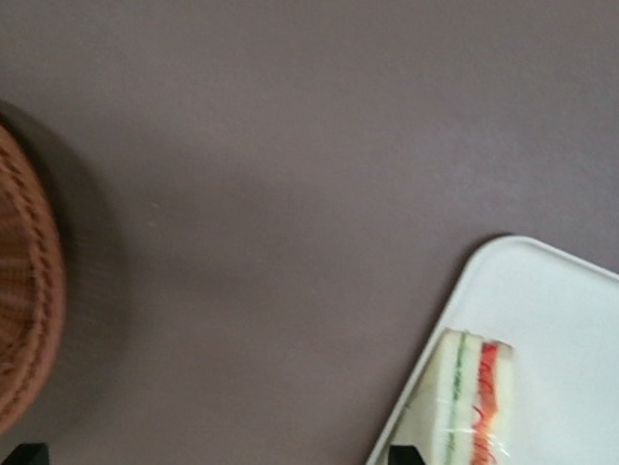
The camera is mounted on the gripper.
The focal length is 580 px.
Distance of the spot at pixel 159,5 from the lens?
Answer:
39.6cm
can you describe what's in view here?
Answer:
a plain greyish-brown surface fills most of the view, with part of a reddish-brown woven basket at the left edge. at the lower right there's a white tray holding what looks like a wrapped sandwich with green and red layers. two dark gripper tips poke in along the bottom edge.
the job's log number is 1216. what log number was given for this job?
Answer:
the log number is 1216.
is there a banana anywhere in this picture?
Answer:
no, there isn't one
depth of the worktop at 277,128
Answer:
40.3cm
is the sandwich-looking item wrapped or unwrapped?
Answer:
it looks wrapped in clear plastic.
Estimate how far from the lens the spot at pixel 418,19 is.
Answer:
39.2cm
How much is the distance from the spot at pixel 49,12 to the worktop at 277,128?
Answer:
18.0cm
